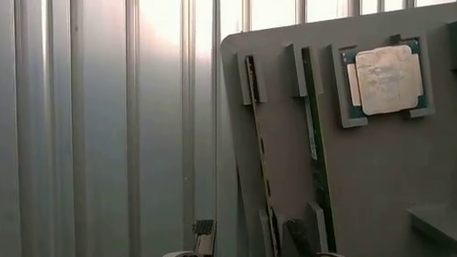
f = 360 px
What width must the gripper clear to close on the square silver processor chip?

4.8 centimeters.

Work out how far the grey holder plate is from the camera's viewpoint.

25.3 centimeters.

